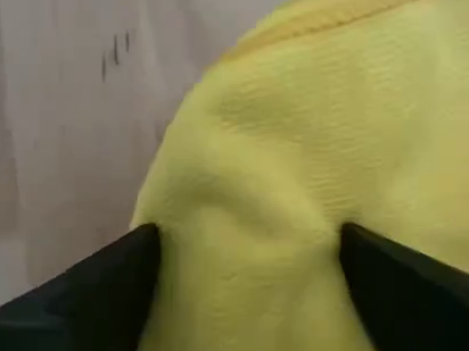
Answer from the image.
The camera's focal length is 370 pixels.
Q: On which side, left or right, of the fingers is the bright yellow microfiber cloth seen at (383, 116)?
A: right
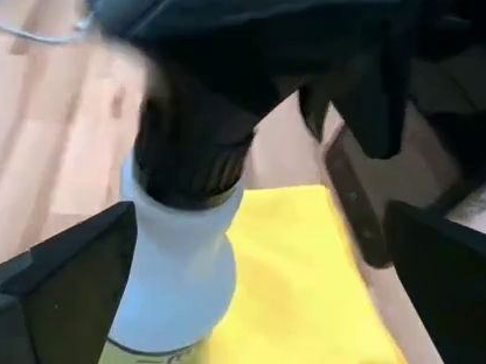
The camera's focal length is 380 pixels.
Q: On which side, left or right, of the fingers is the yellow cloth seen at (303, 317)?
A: right
